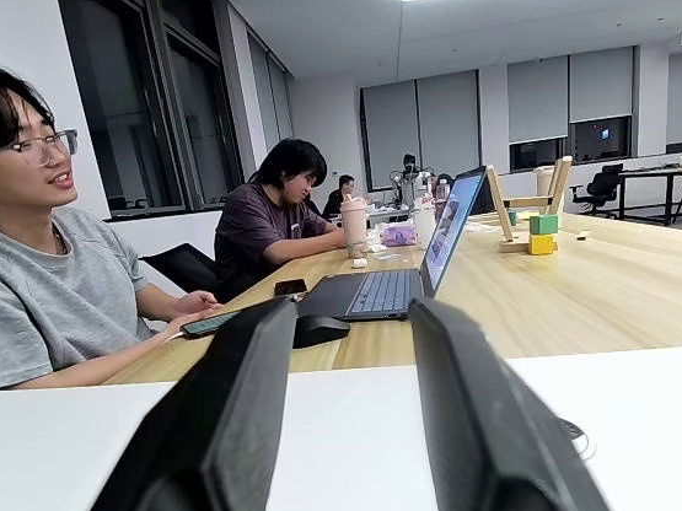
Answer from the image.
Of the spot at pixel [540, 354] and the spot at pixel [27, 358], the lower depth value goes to the spot at pixel [540, 354].
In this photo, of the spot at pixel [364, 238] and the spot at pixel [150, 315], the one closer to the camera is the spot at pixel [150, 315].
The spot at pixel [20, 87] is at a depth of 60.7 centimetres.
